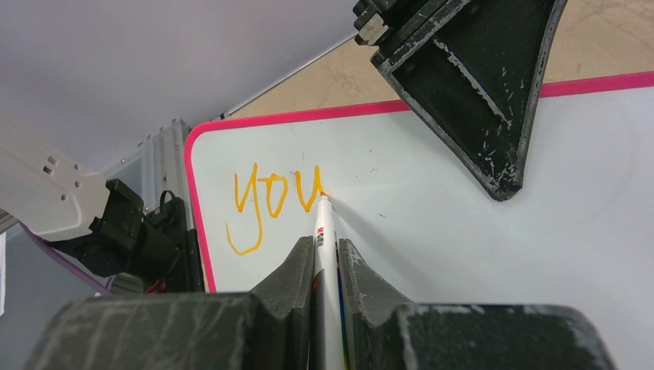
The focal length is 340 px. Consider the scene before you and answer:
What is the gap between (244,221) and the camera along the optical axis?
0.202 metres

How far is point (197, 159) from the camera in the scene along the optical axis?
0.666 ft

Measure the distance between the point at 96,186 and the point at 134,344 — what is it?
36.9 cm

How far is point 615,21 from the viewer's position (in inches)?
15.30

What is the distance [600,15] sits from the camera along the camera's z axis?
0.401 meters

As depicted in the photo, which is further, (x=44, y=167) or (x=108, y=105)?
(x=108, y=105)

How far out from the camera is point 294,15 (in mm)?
564

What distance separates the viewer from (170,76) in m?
0.565

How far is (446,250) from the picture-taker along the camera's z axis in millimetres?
160

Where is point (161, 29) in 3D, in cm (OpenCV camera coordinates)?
(-26.3, -24.5, 50.7)

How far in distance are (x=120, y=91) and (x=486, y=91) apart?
604 millimetres

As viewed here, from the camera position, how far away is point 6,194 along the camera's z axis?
0.890 ft

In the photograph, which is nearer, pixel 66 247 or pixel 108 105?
pixel 66 247

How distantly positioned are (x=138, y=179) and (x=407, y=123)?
1.866 feet

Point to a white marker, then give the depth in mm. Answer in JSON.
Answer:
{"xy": [323, 220], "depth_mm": 146}

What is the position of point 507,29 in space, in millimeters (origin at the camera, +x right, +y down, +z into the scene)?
(63, -58, 120)

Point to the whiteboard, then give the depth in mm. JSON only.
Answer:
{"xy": [478, 254], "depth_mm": 155}

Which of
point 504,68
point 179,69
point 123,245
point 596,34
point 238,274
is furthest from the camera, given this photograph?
point 179,69

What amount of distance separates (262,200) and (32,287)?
585mm
